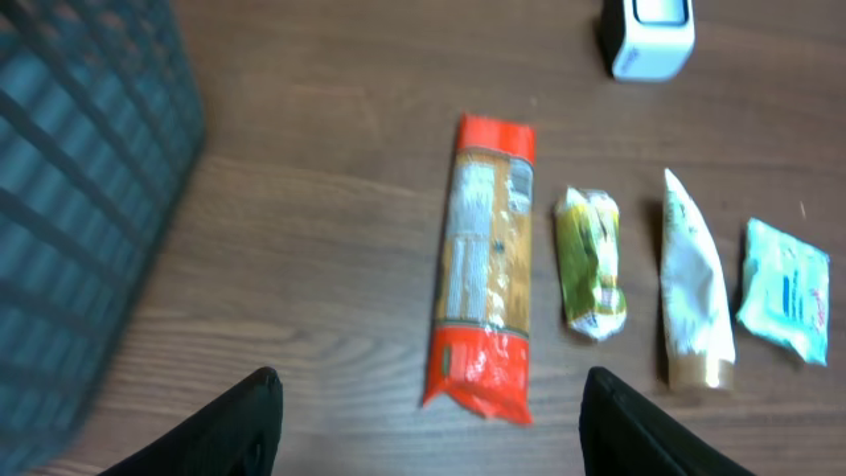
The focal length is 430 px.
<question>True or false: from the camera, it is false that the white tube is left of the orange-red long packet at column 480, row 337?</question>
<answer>true</answer>
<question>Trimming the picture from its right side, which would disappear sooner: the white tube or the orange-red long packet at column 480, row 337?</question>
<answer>the white tube</answer>
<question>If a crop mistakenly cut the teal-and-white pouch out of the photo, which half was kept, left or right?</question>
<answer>left</answer>
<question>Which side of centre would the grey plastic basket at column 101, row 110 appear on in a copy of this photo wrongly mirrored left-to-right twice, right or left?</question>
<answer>left</answer>
